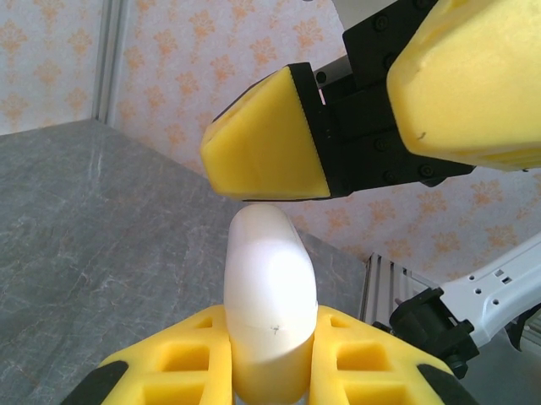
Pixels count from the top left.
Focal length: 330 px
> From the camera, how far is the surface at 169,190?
0.644 m
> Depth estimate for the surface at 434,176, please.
0.133 m
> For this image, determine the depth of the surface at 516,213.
0.602 m
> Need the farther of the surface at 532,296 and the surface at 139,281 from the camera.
the surface at 139,281
